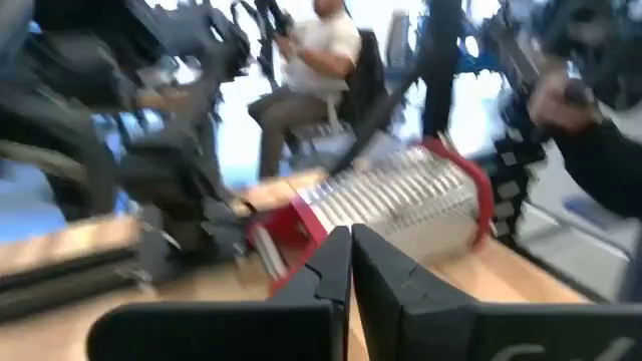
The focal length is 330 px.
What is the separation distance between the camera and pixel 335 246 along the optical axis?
0.09m

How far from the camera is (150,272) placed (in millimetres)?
369

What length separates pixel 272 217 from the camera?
0.38 m

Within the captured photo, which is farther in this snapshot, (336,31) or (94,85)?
(336,31)

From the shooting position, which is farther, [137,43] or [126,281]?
[126,281]

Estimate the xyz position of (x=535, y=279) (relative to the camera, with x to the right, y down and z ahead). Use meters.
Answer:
(0.233, 0.105, 0.354)

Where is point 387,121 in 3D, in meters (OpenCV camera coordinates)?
(0.086, -0.082, 0.431)

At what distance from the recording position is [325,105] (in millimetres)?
1907

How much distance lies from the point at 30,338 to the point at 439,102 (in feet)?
1.77

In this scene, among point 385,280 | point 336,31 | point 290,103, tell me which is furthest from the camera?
point 290,103

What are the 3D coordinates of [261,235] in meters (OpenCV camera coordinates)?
(-0.070, 0.058, 0.368)

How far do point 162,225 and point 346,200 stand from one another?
0.701 ft

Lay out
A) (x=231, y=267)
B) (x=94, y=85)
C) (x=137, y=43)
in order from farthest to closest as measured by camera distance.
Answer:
(x=231, y=267) → (x=137, y=43) → (x=94, y=85)

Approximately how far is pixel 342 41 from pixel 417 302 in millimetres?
1713

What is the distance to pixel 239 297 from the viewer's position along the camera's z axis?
1.144ft

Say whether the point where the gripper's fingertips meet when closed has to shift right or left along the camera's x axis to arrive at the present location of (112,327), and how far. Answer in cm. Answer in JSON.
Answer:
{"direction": "left", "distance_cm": 3.3}

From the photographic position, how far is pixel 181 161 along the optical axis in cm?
33.3

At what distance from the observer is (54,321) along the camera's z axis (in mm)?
330

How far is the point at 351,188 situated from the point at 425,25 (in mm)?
234

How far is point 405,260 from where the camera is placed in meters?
0.08

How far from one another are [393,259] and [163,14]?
38.7 cm

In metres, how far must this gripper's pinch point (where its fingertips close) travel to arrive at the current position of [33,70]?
0.23

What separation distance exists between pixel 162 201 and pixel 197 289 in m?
0.11

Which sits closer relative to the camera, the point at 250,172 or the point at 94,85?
the point at 94,85

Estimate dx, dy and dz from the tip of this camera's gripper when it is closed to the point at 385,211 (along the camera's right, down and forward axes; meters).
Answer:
(0.055, 0.009, 0.231)

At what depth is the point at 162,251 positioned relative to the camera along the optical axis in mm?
401

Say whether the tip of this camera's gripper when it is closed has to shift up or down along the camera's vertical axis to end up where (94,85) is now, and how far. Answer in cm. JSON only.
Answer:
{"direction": "up", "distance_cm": 9.1}
